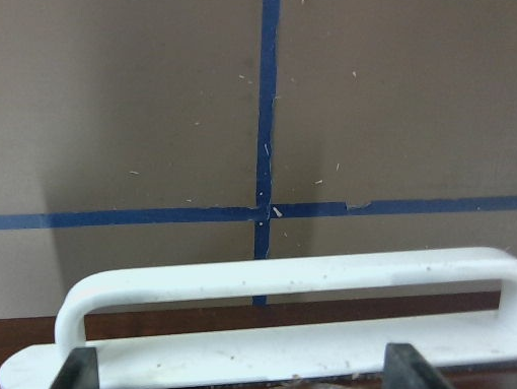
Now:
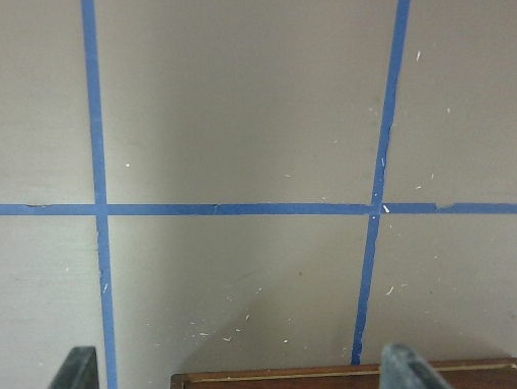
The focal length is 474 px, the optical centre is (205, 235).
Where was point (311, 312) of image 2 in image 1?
hidden
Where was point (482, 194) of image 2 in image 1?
[408, 188]
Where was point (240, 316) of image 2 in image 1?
hidden
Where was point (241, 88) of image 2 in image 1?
[49, 50]
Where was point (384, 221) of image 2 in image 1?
[276, 229]
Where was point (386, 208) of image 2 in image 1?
[277, 211]
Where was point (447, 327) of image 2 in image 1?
hidden
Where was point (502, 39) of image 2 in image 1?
out of view
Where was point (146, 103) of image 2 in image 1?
out of view
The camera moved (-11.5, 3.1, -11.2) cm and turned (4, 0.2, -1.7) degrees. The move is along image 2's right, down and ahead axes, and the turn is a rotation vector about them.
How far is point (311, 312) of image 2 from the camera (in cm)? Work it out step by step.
Same point in image 1: hidden, so can't triangulate
Estimated depth ≈ 44.9 cm
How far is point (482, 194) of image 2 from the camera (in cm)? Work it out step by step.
Same point in image 1: (408, 188)
Lens distortion: small
Without the rotation = (408, 188) rotated by (-4, -0.2, 1.7) degrees = (406, 227)
Parallax in x = 406 - 482 = -76 px
Pixels from centre = 406 - 205 = 201 px
Depth = (focal length × move right - pixels from centre × move ahead) / parallax = (474 × (-11.5) - 201 × (-11.2)) / (-76) = (-5451 - (-2251.2)) / (-76) = -3199.8 / (-76) = 42.1 cm
